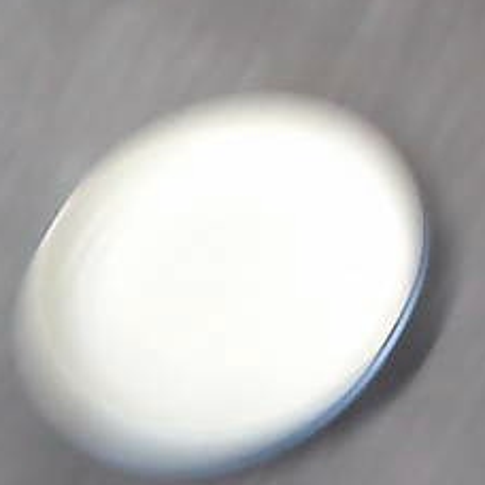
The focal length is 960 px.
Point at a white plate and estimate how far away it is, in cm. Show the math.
Position in the image: (220, 279)
Edges: (93, 454), (354, 115)
Size in the image = sqrt((354 - 93)^2 + (454 - 115)^2) = 428 px
Physical size ≈ 25.0 cm
Distance = focal length * physical size / size in the image = 960 * 25.0 / 428 = 56.1 cm
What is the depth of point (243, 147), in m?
0.551
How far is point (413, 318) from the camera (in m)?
0.483
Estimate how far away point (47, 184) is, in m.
0.601
